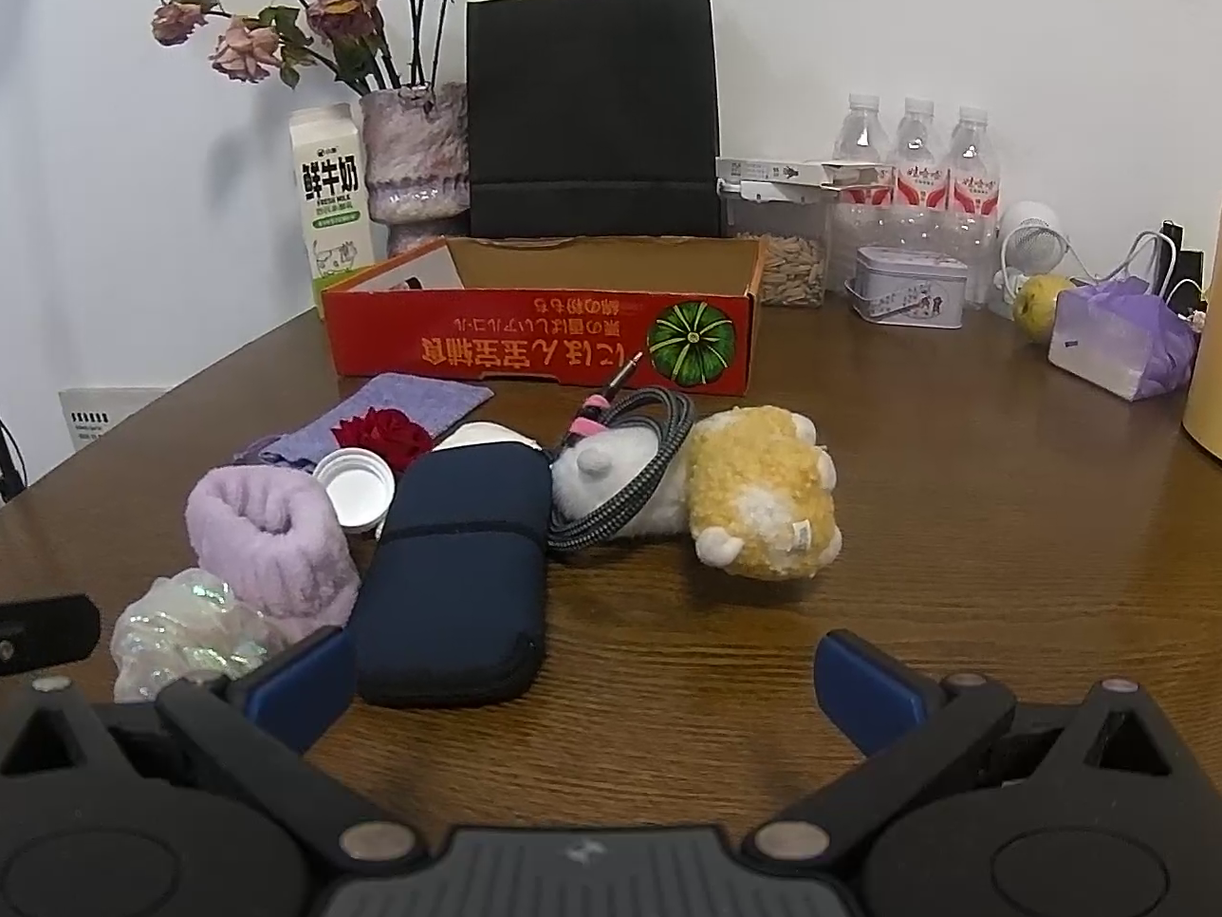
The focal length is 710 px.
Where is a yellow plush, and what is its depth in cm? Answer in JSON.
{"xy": [757, 474], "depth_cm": 24.9}
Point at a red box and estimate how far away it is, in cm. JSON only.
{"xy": [563, 311], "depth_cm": 47.4}
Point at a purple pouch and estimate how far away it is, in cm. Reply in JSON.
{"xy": [1120, 337], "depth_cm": 45.0}
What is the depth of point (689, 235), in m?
0.656
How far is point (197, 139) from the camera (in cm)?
83.4
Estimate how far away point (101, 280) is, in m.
0.985
